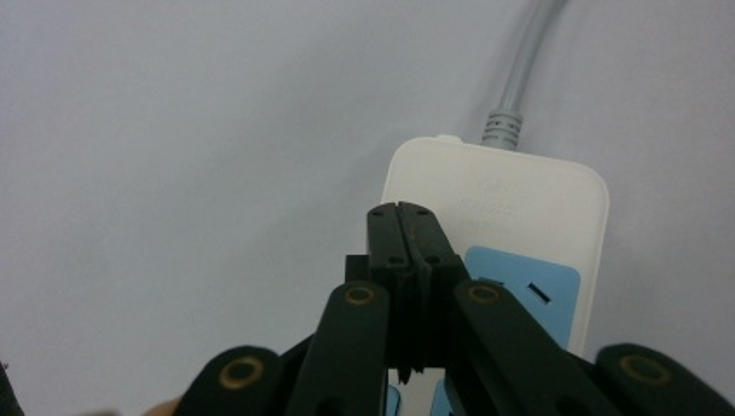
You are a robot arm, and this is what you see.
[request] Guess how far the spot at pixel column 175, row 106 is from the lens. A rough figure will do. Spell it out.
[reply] Nineteen centimetres.
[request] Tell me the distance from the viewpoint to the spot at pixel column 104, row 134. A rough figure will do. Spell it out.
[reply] Twenty centimetres.
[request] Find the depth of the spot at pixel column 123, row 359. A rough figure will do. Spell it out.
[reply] Seventeen centimetres.
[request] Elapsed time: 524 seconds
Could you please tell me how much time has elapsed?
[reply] 524 seconds
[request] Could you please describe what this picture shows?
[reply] A black gripper is positioned over a white power strip with blue socket panels and a grey cable, resting on a plain pale surface.
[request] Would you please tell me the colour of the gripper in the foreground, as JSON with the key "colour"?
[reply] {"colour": "black"}
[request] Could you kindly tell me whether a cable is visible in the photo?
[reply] Yes, a cable is visible.
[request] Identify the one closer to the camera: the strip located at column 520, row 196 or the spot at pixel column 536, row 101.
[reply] The strip located at column 520, row 196.
